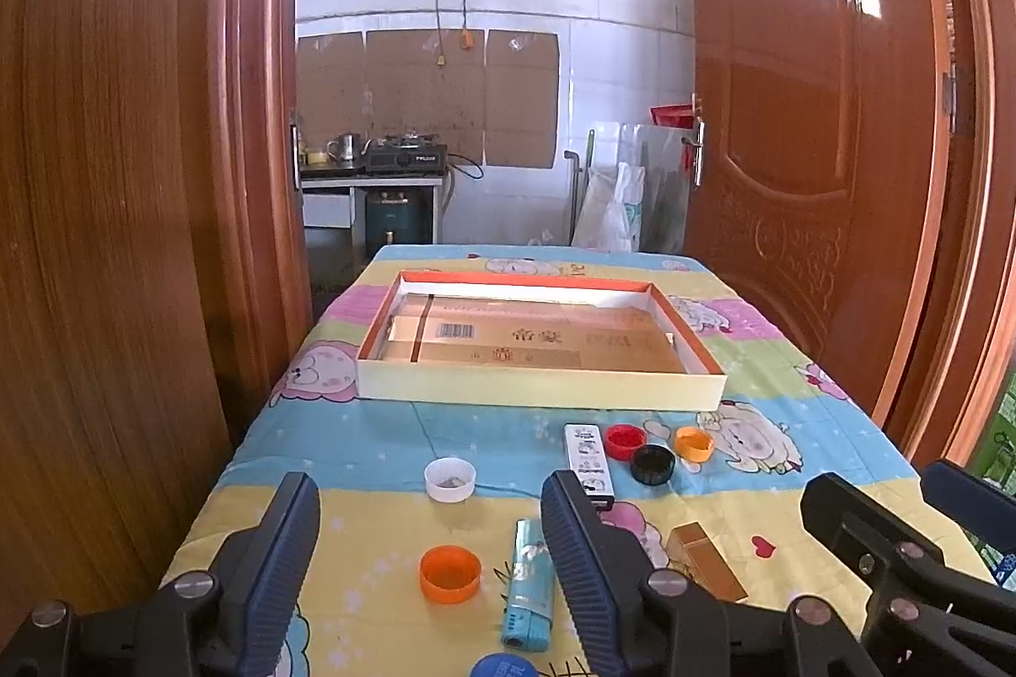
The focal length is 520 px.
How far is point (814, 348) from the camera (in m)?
0.74
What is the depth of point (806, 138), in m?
0.70
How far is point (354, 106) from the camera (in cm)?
223.7
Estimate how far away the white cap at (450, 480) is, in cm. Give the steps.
Real size ~ 3.1 cm
Opposite edges: (424, 480), (475, 480)
Apparent size = 475 - 424 = 51 px
Distance from the camera = focal length * real size / apparent size = 520 * 3.1 / 51 = 31.6 cm
